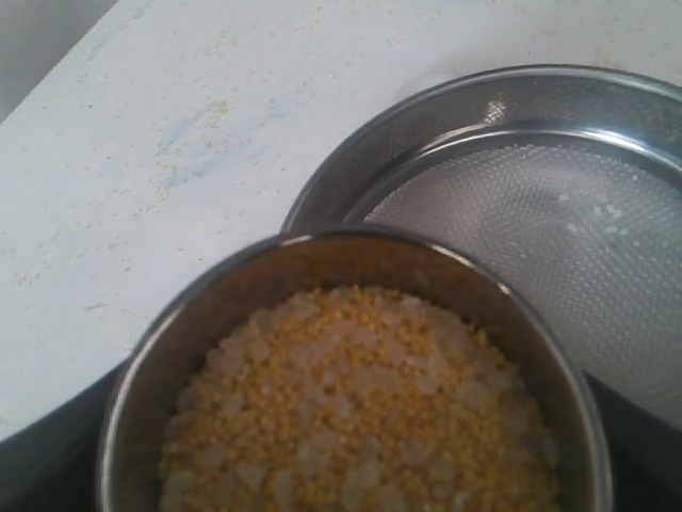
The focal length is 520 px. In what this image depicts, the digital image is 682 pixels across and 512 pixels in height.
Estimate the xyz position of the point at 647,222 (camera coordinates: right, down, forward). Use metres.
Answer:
(0.138, -0.005, 0.238)

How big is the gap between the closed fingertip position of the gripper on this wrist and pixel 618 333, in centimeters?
15.5

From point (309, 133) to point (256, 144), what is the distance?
3.7cm

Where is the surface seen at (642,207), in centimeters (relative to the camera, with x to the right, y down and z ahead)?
(13.8, -1.2, 24.2)

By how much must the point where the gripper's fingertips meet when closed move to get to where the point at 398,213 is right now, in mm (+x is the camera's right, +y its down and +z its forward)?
(29, -42, 158)

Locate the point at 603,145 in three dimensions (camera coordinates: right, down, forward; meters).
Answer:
(0.129, -0.043, 0.259)

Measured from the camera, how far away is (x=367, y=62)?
0.345 metres

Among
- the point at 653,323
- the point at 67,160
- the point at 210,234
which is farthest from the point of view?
the point at 67,160

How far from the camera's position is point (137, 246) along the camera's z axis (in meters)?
0.334

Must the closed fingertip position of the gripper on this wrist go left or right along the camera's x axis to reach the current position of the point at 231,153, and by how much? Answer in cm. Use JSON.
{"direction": "left", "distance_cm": 7.3}

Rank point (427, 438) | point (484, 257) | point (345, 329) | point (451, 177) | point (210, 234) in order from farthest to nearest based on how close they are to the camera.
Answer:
point (210, 234) > point (451, 177) > point (484, 257) > point (345, 329) > point (427, 438)

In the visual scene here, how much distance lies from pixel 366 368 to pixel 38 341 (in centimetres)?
29.9

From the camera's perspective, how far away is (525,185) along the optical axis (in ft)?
0.876

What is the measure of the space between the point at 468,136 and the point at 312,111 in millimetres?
110

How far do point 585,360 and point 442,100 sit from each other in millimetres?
134

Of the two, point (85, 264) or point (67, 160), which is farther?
point (67, 160)

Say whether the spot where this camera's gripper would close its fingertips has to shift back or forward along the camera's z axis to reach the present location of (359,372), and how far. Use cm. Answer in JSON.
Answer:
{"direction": "back", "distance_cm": 2.5}

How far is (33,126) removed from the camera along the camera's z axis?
425 mm

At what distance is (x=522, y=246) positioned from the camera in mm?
254

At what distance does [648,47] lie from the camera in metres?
0.284

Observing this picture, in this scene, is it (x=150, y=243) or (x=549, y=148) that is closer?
(x=549, y=148)

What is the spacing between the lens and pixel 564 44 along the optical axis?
30.3cm

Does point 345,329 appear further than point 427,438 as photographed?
Yes

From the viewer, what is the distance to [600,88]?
0.795 feet

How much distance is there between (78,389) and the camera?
29.9 centimetres

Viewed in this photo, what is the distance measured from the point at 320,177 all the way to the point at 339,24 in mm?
175

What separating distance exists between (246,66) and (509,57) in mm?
180
